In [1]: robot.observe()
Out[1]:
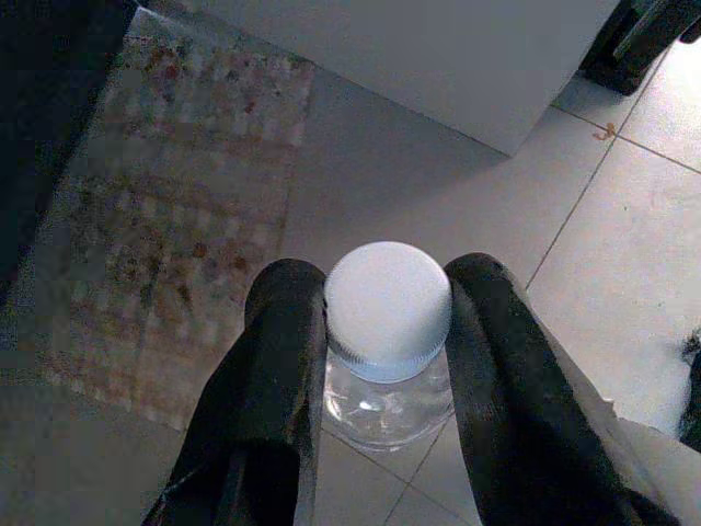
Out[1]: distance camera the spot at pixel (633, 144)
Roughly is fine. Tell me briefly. Depth: 0.60m.
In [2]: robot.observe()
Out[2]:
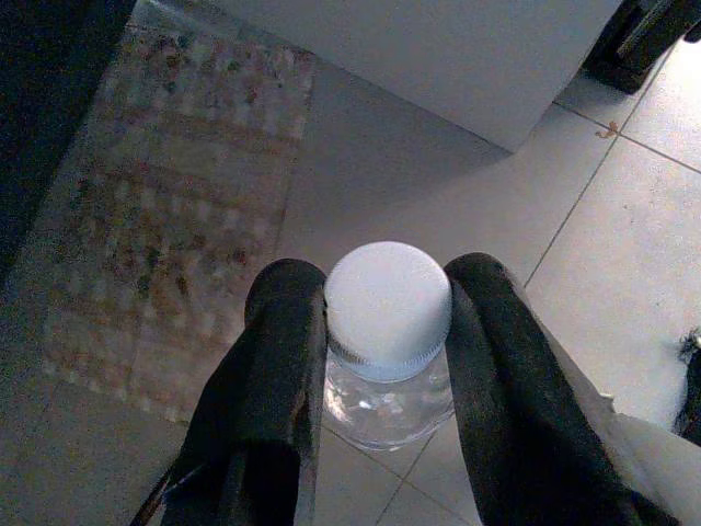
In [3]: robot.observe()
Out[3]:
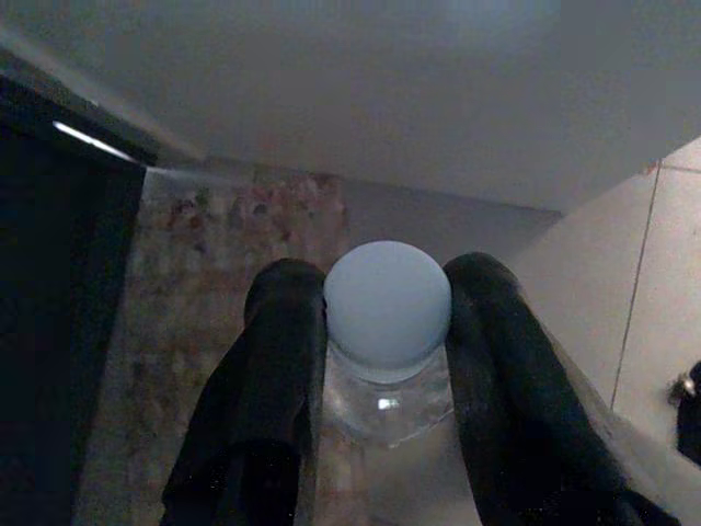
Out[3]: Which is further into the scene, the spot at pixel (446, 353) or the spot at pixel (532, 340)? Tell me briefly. The spot at pixel (446, 353), by depth.
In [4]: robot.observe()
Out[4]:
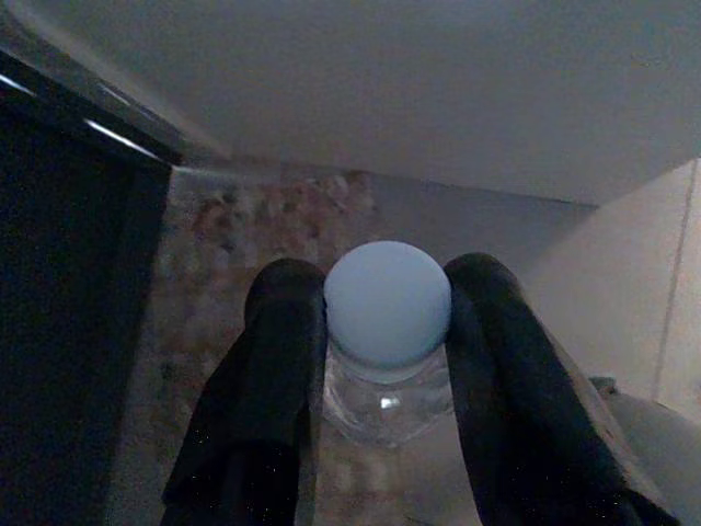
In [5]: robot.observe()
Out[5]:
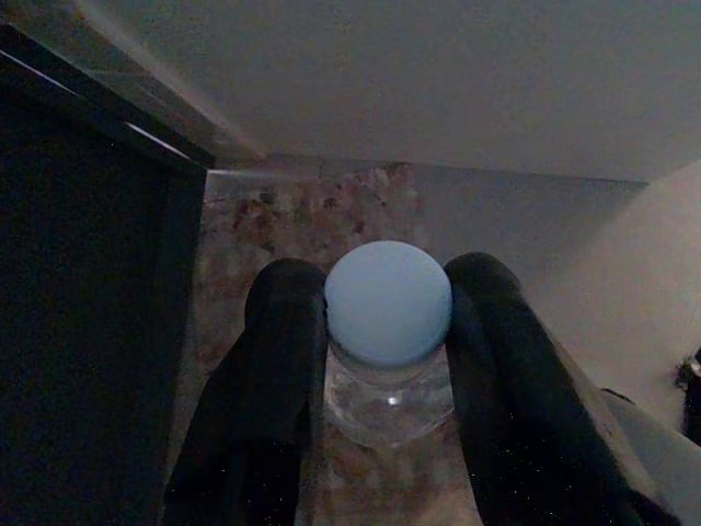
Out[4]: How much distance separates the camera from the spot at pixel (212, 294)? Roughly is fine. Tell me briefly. 0.68m or so.
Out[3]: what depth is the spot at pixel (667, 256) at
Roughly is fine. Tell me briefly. Looks like 0.59m.
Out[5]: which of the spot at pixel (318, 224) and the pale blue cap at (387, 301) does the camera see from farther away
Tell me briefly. The spot at pixel (318, 224).
